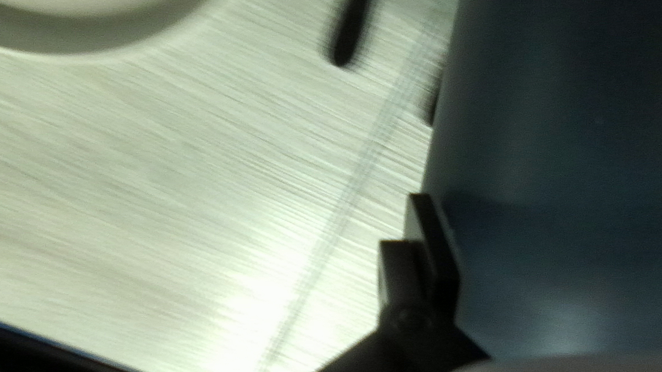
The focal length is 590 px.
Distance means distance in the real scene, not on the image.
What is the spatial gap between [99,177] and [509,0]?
0.28 metres

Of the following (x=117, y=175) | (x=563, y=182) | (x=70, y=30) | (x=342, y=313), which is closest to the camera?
(x=563, y=182)

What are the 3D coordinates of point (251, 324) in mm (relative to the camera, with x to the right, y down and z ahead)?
(-52, 91, 385)

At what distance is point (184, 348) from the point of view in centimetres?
38.8

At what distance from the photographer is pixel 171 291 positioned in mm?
374

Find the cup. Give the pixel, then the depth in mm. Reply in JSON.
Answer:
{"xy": [607, 127], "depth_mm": 125}

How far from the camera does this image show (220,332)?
38.5 centimetres

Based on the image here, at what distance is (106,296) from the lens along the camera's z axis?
0.37 m

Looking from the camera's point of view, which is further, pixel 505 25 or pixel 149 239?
pixel 149 239

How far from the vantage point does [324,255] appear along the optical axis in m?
0.37

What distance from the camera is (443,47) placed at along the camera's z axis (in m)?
0.33

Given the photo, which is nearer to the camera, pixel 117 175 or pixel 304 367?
pixel 117 175

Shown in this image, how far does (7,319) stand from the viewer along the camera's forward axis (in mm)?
376

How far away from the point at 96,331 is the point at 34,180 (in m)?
0.10

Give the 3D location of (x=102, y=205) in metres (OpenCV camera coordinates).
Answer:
(-0.135, 0.012, 0.353)

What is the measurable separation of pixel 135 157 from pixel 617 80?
27.9 centimetres

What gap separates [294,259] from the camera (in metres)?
0.37

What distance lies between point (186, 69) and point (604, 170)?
0.826 ft
